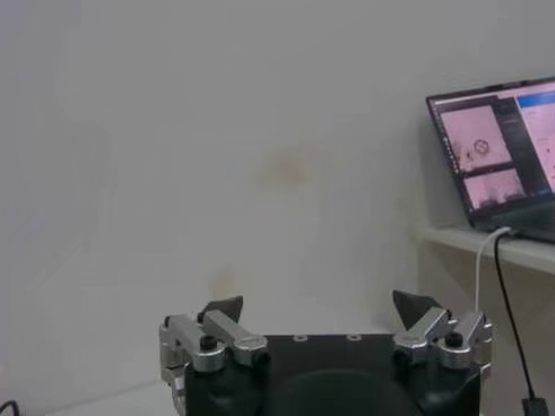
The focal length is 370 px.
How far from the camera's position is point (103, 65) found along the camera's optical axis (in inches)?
24.43

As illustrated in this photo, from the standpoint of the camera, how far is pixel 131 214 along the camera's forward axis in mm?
636

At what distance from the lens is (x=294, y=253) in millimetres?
688

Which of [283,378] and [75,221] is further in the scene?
[75,221]

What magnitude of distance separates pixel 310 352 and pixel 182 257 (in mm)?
529

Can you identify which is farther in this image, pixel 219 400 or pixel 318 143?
pixel 318 143

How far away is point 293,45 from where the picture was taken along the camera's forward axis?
675 millimetres

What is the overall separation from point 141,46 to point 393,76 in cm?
45.6

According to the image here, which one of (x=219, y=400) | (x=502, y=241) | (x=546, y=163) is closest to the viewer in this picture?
(x=219, y=400)

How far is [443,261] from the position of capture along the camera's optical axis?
29.10 inches

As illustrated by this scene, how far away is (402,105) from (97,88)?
54.4 centimetres

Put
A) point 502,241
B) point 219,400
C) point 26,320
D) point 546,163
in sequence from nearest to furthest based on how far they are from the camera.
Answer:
1. point 219,400
2. point 502,241
3. point 26,320
4. point 546,163

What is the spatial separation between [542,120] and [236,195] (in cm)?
62.3

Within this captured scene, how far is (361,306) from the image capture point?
715 mm

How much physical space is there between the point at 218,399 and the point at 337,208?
0.588m

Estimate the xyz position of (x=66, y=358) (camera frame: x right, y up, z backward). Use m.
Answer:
(-0.347, -0.248, -0.626)

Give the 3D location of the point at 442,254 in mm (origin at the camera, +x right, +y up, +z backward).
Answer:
(337, -96, -737)

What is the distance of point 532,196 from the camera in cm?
65.4

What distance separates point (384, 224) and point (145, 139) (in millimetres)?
461

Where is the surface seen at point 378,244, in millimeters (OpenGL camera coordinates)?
(197, -72, -717)

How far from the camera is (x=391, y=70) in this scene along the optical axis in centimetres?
71.1

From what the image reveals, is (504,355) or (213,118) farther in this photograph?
(504,355)

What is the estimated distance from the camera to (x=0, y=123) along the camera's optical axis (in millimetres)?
599
